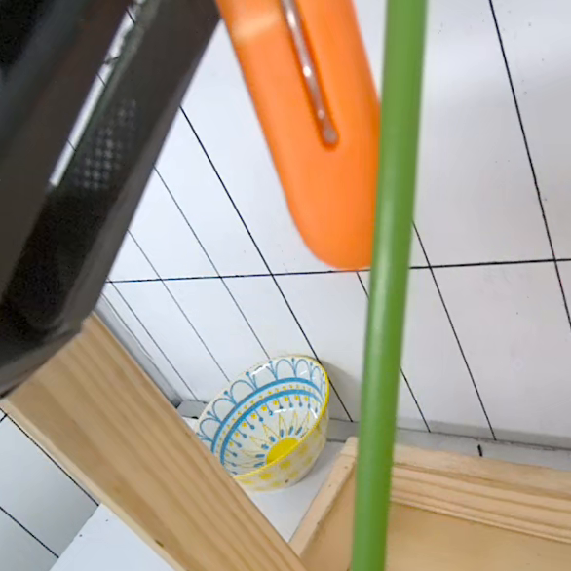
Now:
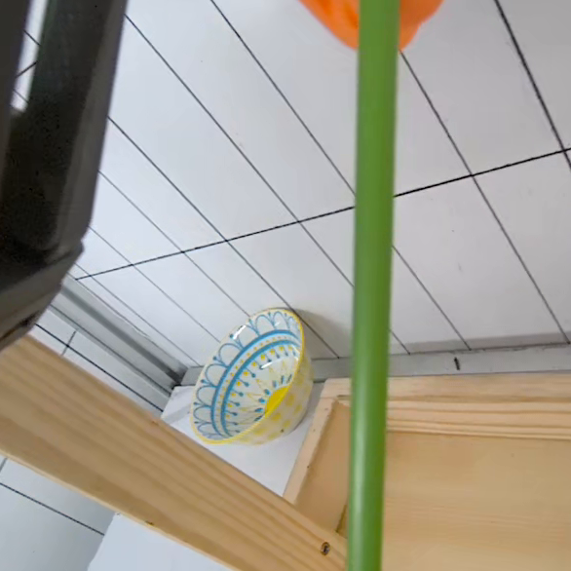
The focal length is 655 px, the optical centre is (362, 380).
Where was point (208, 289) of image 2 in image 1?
[234, 322]
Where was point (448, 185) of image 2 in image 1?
[527, 265]
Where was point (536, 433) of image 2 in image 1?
[570, 536]
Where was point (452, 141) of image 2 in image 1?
[545, 222]
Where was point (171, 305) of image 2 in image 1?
[189, 329]
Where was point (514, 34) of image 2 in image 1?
out of view
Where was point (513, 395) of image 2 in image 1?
[558, 490]
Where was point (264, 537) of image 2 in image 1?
out of view
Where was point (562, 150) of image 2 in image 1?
out of view
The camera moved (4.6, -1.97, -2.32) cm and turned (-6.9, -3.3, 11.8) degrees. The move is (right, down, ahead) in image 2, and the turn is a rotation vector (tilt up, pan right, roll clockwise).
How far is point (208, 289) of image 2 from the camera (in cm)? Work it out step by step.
Same point in image 1: (234, 322)
Lens distortion: small, but non-square pixels can throw off triangulation
Depth by eye ≈ 58.1 cm
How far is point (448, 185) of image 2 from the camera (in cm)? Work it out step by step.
Same point in image 1: (527, 265)
Lens distortion: small, but non-square pixels can throw off triangulation
Depth by eye ≈ 38.0 cm
